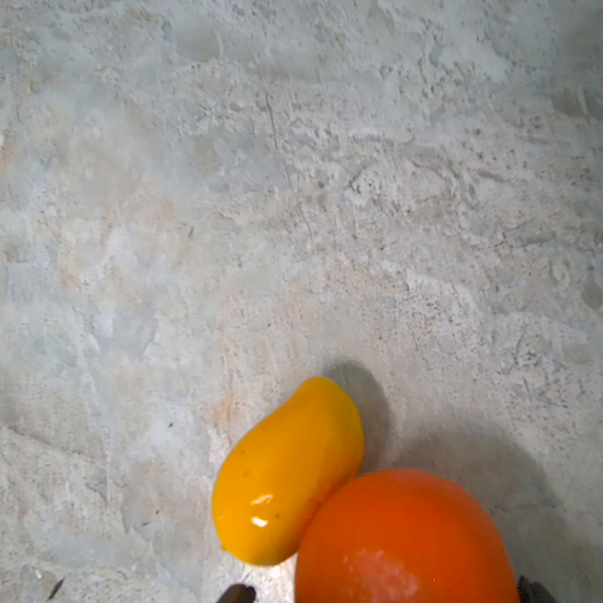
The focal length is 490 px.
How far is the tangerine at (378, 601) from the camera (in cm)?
8.5
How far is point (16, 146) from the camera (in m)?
0.16
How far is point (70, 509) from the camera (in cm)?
13.0
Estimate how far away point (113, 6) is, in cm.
15.9
